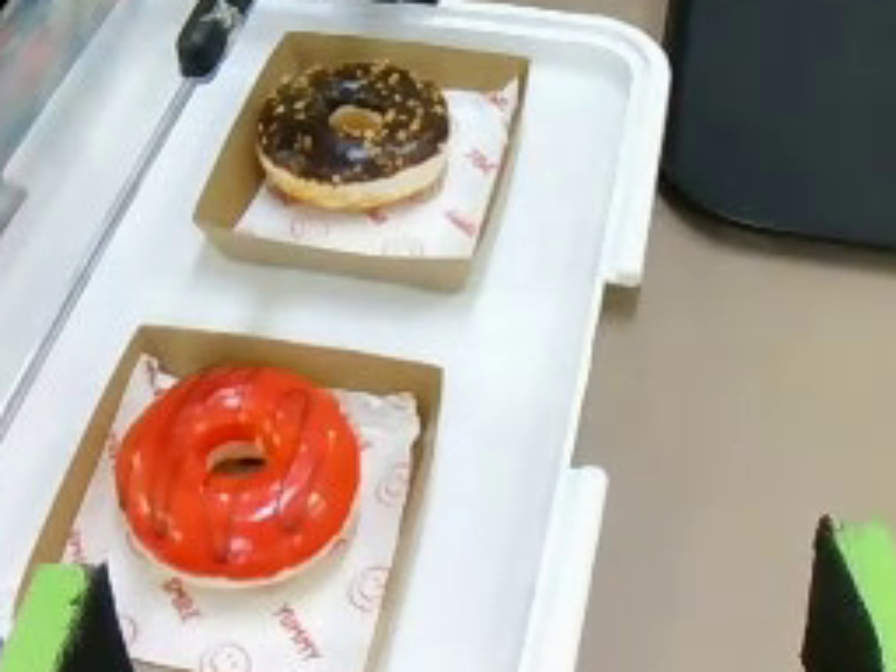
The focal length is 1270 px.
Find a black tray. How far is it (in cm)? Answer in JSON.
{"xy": [894, 64], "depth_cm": 65.7}
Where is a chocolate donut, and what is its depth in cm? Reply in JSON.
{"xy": [355, 134], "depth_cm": 59.9}
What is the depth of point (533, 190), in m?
0.602
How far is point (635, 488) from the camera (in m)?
0.486
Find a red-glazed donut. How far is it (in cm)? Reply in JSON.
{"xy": [239, 467], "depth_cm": 47.0}
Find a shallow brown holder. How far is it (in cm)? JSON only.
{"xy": [456, 68], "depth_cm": 64.4}
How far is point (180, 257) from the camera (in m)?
0.581
